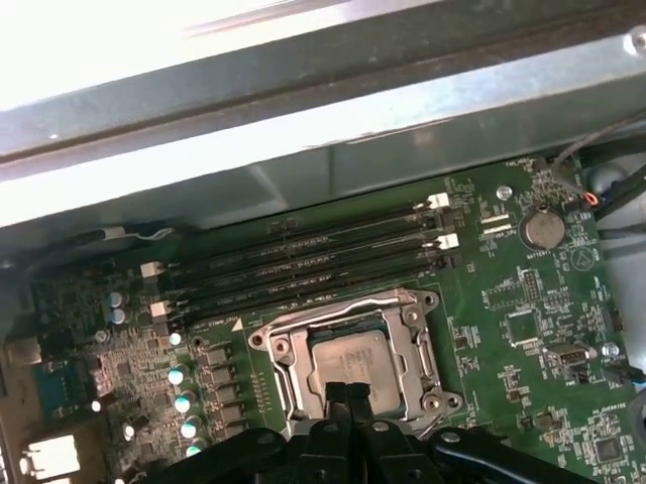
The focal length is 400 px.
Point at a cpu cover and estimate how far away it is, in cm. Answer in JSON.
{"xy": [416, 348], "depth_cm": 20.7}
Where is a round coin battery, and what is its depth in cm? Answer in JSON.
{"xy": [544, 228], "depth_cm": 20.6}
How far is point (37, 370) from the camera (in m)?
0.20
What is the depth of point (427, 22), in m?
0.06
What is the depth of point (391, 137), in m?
0.12
